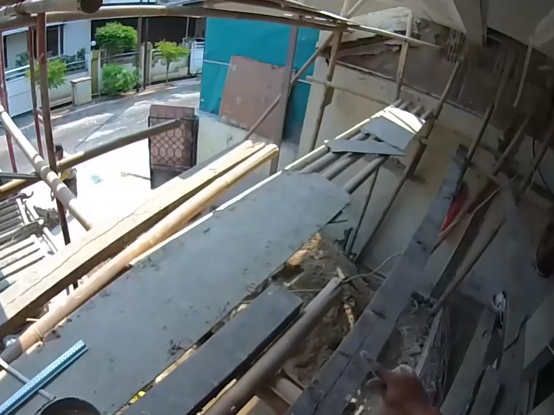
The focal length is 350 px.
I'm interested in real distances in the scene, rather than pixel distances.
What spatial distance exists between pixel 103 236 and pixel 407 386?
1.070m

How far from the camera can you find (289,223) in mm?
1329

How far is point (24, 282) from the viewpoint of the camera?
902 mm

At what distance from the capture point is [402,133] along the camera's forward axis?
267.1 centimetres

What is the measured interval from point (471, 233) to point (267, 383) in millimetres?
3791

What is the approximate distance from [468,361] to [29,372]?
52.80 inches

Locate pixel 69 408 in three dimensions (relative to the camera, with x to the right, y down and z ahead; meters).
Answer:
(-0.510, 0.477, 0.626)

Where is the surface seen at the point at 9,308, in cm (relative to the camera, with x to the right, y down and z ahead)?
(-84.4, 28.5, 81.2)

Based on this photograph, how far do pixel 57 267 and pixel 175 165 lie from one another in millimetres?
5727

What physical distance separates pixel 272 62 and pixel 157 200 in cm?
425.8

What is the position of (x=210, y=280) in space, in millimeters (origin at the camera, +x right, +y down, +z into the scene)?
(-210, 230, 1066)

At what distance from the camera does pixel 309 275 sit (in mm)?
3255

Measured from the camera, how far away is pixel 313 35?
454.1 centimetres

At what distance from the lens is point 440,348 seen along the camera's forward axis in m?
3.260

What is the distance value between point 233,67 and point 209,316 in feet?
17.429

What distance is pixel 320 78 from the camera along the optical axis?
433.8cm

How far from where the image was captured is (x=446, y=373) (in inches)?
114.84

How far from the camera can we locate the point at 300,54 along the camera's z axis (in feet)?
15.956
